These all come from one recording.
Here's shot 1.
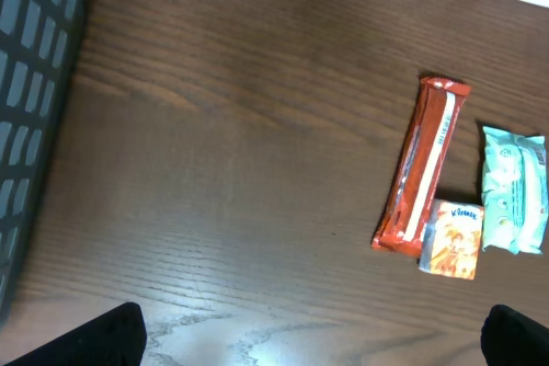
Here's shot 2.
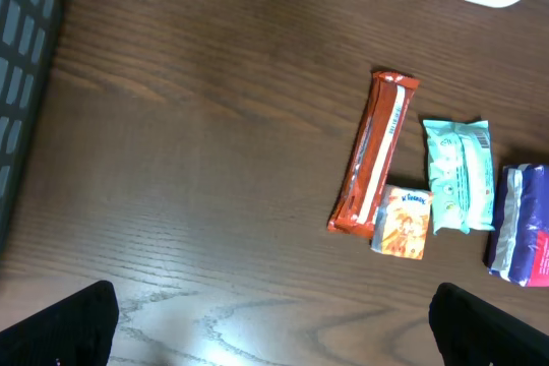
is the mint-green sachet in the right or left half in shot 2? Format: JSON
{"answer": "right"}
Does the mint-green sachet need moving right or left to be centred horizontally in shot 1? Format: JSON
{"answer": "left"}
